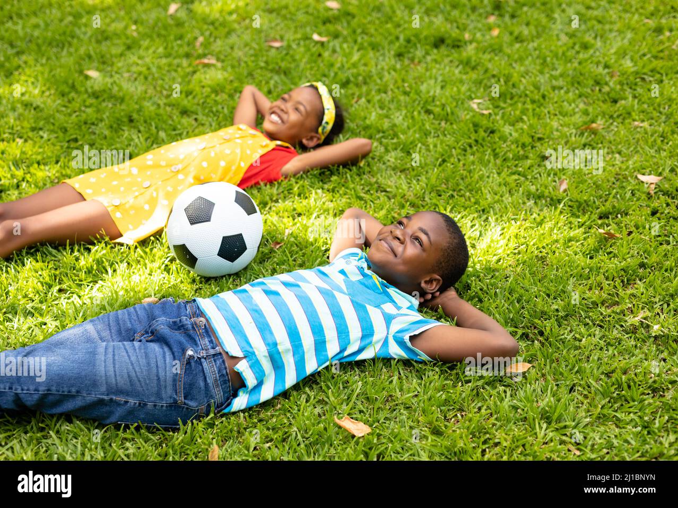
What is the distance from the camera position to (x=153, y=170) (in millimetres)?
3852

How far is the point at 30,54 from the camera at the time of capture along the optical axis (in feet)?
16.9

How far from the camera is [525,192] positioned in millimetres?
4004

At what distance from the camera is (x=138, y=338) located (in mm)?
2726

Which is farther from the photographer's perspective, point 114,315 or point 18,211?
point 18,211

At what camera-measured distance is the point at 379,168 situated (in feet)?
13.9

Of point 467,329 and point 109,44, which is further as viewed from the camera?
point 109,44

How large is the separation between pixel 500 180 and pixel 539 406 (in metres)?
1.88

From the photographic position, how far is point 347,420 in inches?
105

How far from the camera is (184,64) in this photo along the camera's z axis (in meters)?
5.15

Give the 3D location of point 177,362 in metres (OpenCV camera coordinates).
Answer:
(-0.77, 0.51, 2.62)

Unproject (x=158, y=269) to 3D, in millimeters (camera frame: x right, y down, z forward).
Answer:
(-1124, 94, 3421)

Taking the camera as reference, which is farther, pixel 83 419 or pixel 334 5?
pixel 334 5

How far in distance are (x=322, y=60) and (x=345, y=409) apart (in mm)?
3583

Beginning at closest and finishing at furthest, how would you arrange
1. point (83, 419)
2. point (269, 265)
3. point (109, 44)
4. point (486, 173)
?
1. point (83, 419)
2. point (269, 265)
3. point (486, 173)
4. point (109, 44)

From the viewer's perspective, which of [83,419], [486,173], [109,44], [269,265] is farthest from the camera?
[109,44]

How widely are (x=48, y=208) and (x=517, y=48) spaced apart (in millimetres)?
4302

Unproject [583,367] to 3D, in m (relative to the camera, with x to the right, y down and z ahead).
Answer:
(1.28, 0.60, 2.88)

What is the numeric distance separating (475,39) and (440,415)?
3995 millimetres

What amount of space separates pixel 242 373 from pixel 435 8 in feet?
15.0

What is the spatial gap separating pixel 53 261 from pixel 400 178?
244cm

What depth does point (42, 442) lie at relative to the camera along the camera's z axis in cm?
253
